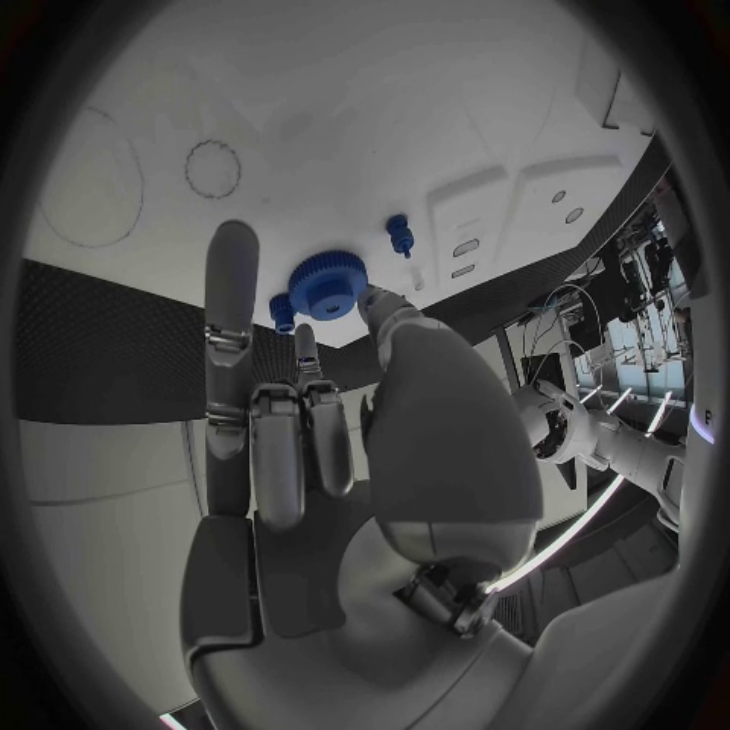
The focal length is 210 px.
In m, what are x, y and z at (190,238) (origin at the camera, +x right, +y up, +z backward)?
(-0.088, 0.053, -0.078)

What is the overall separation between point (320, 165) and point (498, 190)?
0.113m

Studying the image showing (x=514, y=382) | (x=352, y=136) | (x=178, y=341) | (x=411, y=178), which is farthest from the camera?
(x=514, y=382)

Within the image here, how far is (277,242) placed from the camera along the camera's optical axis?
10.7cm

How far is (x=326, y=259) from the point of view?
0.127 m

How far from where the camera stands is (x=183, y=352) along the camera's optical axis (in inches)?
7.49

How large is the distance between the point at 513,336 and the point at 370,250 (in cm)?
115.6

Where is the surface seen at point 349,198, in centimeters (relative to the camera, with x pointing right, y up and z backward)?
(-0.5, 6.9, -9.4)

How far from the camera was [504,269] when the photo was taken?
208 millimetres

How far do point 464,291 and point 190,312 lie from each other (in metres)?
0.326

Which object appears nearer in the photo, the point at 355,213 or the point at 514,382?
the point at 355,213

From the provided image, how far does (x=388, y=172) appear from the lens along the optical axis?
84 mm

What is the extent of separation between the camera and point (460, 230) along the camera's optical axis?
130 mm

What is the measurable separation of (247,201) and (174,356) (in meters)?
0.212

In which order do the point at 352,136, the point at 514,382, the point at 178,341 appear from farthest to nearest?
the point at 514,382
the point at 178,341
the point at 352,136

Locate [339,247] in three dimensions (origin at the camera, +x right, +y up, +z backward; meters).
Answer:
(-0.013, 0.062, -0.127)

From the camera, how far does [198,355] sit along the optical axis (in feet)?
0.695

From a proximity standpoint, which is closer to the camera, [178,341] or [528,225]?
[528,225]

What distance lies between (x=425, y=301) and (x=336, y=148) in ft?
0.661

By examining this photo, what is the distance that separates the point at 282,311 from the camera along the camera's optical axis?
151 millimetres

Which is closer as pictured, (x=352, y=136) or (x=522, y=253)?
(x=352, y=136)

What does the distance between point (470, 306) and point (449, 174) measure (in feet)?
0.983

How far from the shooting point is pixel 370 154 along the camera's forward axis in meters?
0.074
